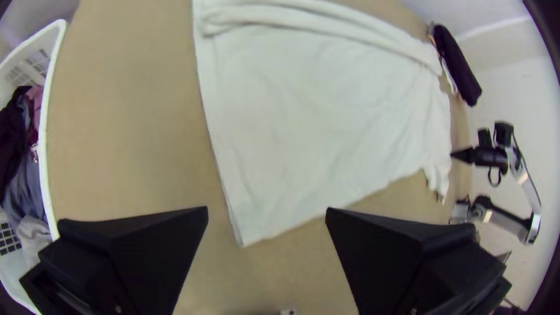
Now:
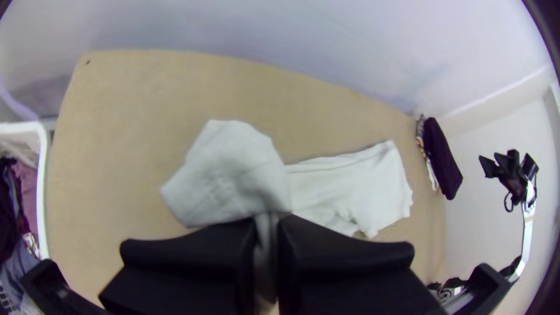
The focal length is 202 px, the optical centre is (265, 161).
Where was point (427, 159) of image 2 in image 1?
[442, 59]
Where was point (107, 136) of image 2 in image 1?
[123, 0]
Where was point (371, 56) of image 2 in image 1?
out of view
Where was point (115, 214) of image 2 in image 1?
[121, 44]
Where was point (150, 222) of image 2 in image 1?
[152, 43]
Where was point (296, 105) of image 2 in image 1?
out of view
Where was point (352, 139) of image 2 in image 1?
[353, 7]
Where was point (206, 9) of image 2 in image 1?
out of view
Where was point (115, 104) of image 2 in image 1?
out of view
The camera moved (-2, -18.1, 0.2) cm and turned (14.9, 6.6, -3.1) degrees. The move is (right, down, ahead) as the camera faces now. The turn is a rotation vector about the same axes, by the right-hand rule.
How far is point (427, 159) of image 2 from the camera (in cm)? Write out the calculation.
Match in image 1: (442, 59)
Lens distortion: too large to triangulate
Depth by eye ≈ 56.4 cm
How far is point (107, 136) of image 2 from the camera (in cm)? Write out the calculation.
Match in image 1: (123, 0)
Lens distortion: too large to triangulate
Depth by eye ≈ 20.6 cm
